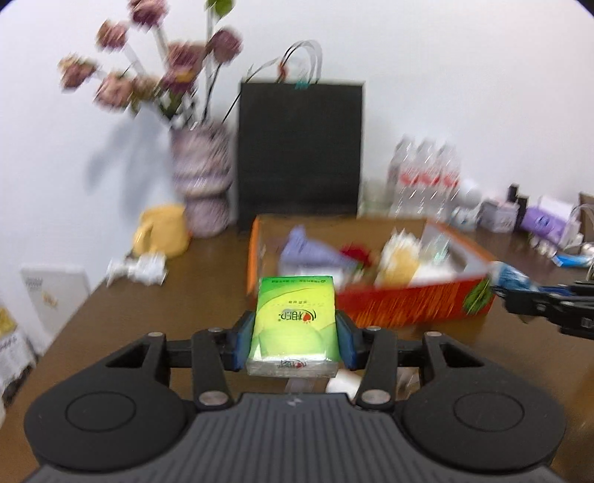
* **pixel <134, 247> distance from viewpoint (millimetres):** 422
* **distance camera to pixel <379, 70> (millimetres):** 551
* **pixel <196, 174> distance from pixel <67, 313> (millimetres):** 833
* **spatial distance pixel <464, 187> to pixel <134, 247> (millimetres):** 770
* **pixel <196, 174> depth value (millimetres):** 515
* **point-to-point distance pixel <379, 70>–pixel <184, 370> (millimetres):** 709
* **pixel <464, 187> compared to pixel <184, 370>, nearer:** pixel <184, 370>
